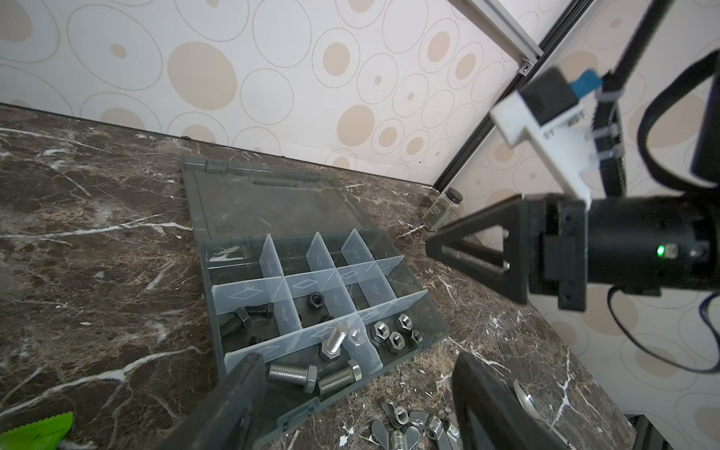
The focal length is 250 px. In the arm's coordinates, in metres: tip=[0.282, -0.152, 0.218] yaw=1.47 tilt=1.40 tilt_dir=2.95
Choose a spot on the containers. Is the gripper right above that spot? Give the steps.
Containers: pixel (241, 290)
Spot straight below the gripper: below the image
Gap right in the image: about -0.055 m
Gap up in the image: about 0.133 m
Image right, in the arm's axes = (cos(yaw), sin(yaw)) = (cos(1.47), sin(1.47)) = (0.101, 0.995)
Image up, in the arm's axes = (-sin(yaw), cos(yaw)) = (-0.995, 0.101)
Move = gap right * image right + gap up * image up = -0.055 * (0.101, 0.995) + 0.133 * (-0.995, 0.101) = (-0.138, -0.041) m
New position = tip + move = (0.282, -0.152) + (-0.138, -0.041) = (0.144, -0.193) m
Length of the move = sqrt((-0.138)^2 + (-0.041)^2) = 0.144 m
Lined up (within 0.02 m)? 0.144 >= 0.02, so no
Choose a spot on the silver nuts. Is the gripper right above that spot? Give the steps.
Silver nuts: pixel (393, 335)
Spot straight below the gripper: below the image
Gap right in the image: about 0.158 m
Gap up in the image: about 0.151 m
Image right, in the arm's axes = (cos(yaw), sin(yaw)) = (cos(1.47), sin(1.47)) = (0.101, 0.995)
Image up, in the arm's axes = (-sin(yaw), cos(yaw)) = (-0.995, 0.101)
Move = gap right * image right + gap up * image up = 0.158 * (0.101, 0.995) + 0.151 * (-0.995, 0.101) = (-0.134, 0.172) m
New position = tip + move = (0.282, -0.152) + (-0.134, 0.172) = (0.148, 0.020) m
Length of the move = sqrt((-0.134)^2 + 0.172^2) = 0.218 m
Lined up (within 0.02 m)? 0.218 >= 0.02, so no
